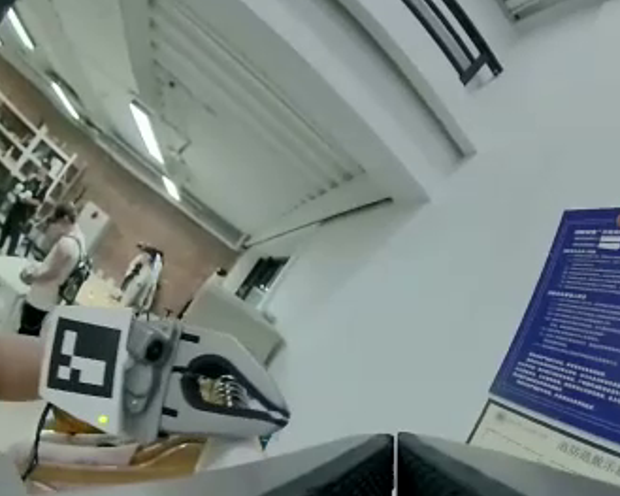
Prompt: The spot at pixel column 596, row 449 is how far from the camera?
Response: 7.5 inches

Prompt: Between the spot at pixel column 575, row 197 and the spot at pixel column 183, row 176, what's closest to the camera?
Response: The spot at pixel column 575, row 197

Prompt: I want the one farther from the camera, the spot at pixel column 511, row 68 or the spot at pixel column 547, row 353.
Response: The spot at pixel column 511, row 68

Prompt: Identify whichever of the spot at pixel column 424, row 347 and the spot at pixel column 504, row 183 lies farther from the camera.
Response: The spot at pixel column 504, row 183

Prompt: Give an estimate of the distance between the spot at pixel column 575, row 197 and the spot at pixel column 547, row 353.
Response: 16.2 inches

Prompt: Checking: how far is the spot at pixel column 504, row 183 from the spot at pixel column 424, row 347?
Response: 23.1 inches

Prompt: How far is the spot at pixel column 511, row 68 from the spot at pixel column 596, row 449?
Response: 85.5 inches

